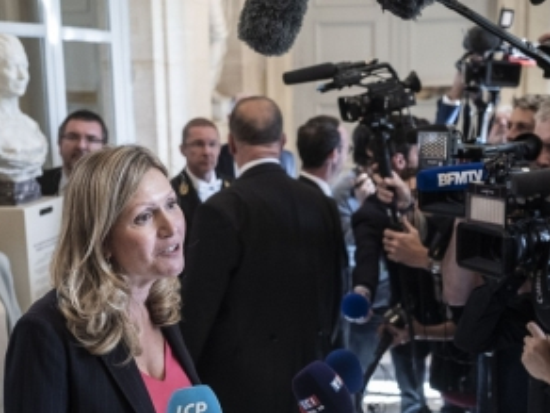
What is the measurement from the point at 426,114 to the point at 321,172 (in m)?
4.32

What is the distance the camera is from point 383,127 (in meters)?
3.20

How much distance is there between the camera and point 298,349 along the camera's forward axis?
2.87m

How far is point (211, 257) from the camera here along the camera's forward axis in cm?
277

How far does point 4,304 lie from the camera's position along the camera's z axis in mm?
3050

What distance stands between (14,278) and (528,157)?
197 cm

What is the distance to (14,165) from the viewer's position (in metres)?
3.30

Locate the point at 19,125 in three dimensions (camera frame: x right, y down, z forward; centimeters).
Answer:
(-100, -32, 343)

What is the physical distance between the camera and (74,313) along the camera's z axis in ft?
5.30

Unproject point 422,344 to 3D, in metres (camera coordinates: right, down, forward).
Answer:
(0.61, 0.57, 3.59)

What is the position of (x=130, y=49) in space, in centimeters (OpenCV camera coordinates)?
(-89, -97, 544)

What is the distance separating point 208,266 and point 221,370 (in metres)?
0.35

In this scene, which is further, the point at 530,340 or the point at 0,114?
the point at 0,114

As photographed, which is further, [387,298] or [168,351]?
[387,298]

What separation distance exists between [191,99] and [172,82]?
1.23 ft

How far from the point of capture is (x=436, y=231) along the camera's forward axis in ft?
9.52

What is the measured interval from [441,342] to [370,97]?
38.3 inches

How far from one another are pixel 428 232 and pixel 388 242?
0.73 ft

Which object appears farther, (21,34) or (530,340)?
(21,34)

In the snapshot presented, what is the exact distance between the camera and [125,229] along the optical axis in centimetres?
173

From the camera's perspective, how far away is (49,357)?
1.56 m

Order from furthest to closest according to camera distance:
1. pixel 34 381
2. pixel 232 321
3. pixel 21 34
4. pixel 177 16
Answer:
1. pixel 177 16
2. pixel 21 34
3. pixel 232 321
4. pixel 34 381

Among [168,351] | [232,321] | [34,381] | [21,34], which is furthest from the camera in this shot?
[21,34]
